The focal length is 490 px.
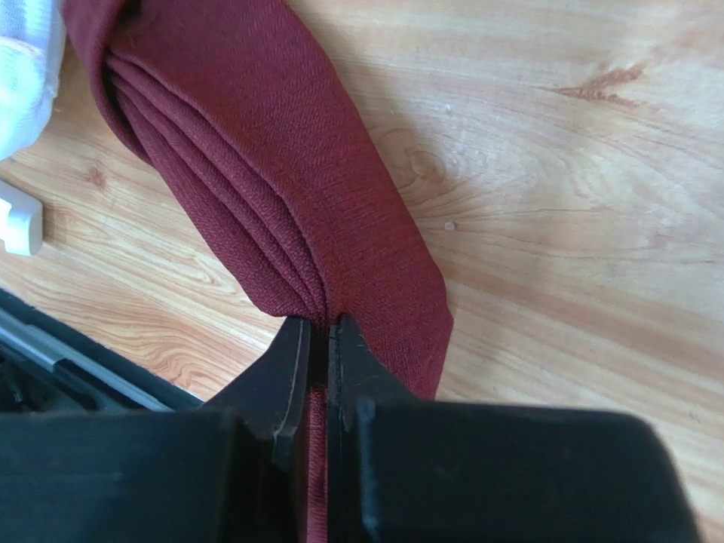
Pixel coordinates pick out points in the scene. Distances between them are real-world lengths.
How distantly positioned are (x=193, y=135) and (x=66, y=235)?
0.684ft

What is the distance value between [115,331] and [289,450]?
29.4 cm

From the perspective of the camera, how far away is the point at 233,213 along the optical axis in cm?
15.2

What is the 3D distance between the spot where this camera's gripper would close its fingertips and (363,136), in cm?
7.4

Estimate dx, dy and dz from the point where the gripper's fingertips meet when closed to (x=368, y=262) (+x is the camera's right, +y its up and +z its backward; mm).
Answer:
(16, 19, -9)

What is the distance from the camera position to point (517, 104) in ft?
0.566

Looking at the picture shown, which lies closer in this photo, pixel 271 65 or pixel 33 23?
pixel 271 65

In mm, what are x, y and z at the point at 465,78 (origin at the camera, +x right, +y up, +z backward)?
(37, 69, -177)

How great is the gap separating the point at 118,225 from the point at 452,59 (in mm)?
211

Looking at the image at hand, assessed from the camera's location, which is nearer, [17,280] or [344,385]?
[344,385]

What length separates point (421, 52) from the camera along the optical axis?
0.181m

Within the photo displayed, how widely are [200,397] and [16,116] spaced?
180 mm

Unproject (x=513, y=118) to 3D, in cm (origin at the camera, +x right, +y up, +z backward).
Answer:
(5.2, 5.4, -17.4)

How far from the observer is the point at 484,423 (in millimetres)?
35

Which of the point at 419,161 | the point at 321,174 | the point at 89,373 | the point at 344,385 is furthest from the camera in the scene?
the point at 89,373

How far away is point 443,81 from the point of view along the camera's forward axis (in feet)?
0.594

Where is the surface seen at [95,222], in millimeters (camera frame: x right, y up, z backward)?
(-166, 31, -288)

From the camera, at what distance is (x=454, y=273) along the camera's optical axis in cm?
19.9

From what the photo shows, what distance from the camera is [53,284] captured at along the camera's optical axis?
0.326 m

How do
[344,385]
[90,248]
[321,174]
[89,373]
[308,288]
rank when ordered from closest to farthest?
[344,385] → [308,288] → [321,174] → [90,248] → [89,373]

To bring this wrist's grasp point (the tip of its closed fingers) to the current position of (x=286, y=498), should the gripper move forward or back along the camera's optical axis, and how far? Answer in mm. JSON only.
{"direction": "back", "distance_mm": 92}

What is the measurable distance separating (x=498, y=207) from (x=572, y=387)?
7.4 cm

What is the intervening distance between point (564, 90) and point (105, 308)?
28.7cm

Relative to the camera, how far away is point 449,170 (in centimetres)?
18.9

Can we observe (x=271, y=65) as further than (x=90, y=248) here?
No

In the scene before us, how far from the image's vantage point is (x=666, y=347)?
0.570 feet

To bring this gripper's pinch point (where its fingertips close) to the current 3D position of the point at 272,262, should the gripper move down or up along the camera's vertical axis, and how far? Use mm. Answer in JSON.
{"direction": "up", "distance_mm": 19}
